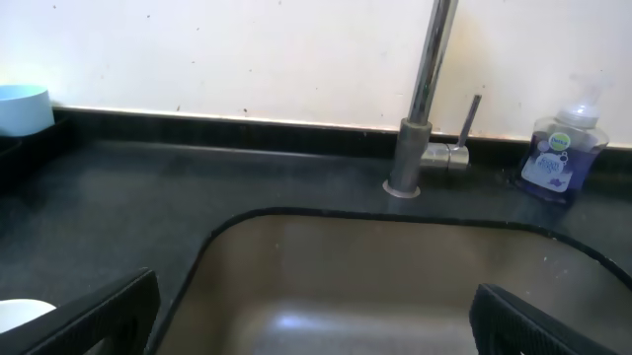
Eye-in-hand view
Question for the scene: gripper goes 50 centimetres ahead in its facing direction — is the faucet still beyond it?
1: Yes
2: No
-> 2
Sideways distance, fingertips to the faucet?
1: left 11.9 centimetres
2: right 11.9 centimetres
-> 2
